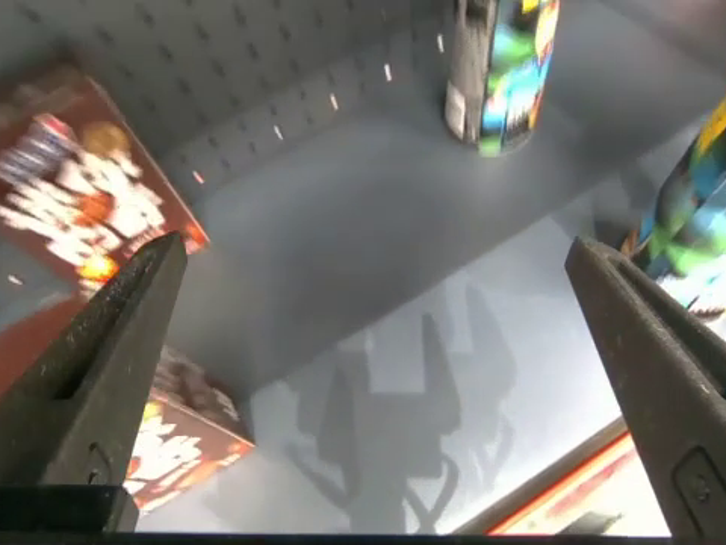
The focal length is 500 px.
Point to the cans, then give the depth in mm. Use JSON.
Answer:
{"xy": [496, 68], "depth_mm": 307}

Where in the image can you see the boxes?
[50,167]

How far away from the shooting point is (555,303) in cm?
29.4

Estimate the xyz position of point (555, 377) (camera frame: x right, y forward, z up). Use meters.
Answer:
(0.104, 0.273, -0.057)

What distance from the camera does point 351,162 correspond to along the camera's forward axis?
364 mm

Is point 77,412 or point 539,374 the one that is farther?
point 539,374

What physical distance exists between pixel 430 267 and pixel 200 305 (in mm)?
156

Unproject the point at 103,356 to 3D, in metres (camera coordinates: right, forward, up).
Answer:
(-0.045, 0.084, -0.015)

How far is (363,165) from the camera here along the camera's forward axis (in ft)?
1.185

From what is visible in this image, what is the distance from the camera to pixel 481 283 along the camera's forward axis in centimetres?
30.6

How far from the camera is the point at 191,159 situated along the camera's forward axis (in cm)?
34.6

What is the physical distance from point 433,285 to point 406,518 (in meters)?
0.133

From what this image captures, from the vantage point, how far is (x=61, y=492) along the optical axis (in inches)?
2.45

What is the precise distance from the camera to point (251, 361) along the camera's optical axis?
1.005 ft

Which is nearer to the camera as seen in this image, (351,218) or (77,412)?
(77,412)

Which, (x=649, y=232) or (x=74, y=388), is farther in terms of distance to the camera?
(x=649, y=232)

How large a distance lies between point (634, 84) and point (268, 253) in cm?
29.6

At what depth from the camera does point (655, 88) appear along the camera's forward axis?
1.224 feet

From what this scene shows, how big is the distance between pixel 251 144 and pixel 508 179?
185 millimetres
